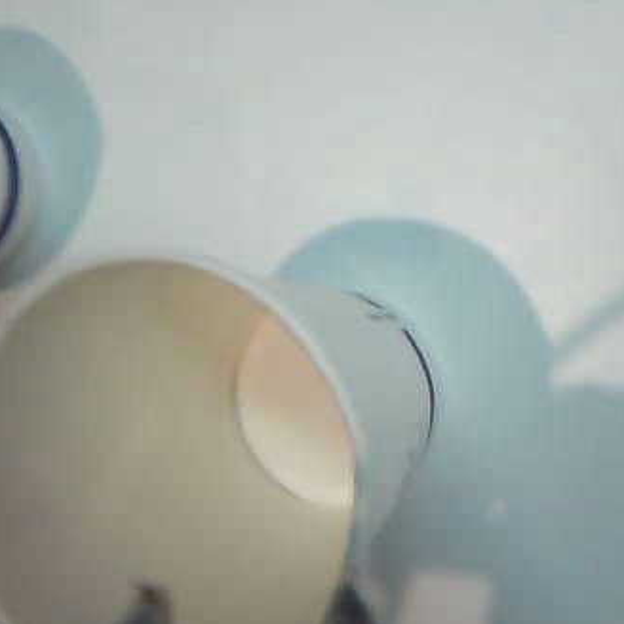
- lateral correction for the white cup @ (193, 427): left
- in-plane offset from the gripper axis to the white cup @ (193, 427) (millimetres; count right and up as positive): (-26, -59)
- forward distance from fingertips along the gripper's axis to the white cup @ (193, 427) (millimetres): 88
